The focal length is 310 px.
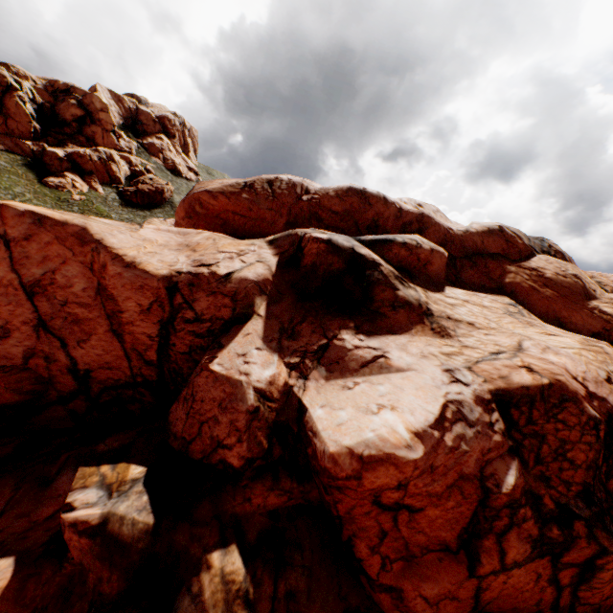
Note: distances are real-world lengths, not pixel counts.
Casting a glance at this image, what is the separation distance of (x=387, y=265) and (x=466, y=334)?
5.96m

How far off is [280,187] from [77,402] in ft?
65.4

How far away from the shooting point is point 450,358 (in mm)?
14117

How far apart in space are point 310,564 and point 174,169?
3143 inches

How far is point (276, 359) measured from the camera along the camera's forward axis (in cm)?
1390

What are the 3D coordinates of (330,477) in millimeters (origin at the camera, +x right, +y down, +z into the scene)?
(783, 5482, 9828)

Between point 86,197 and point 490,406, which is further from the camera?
point 86,197

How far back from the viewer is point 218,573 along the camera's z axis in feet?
30.9

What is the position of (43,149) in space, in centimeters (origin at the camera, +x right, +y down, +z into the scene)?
(-4276, -2547, 4984)

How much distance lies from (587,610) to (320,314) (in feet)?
50.7

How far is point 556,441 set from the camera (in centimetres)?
1094

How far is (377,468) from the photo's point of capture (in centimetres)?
948

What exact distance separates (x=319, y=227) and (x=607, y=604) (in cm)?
2369

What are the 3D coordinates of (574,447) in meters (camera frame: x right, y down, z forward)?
(9.44, 4.98, 10.80)

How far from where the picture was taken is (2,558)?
9828 millimetres

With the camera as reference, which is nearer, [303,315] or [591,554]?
[591,554]

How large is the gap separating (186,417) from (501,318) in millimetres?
17680

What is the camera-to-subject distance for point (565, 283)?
23281 mm

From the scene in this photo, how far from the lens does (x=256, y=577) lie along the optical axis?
975 cm

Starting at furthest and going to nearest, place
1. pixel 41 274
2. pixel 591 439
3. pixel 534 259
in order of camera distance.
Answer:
pixel 534 259
pixel 41 274
pixel 591 439

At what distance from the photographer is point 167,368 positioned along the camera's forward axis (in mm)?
15805

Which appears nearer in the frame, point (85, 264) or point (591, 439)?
point (591, 439)

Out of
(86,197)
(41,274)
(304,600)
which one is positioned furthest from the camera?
(86,197)
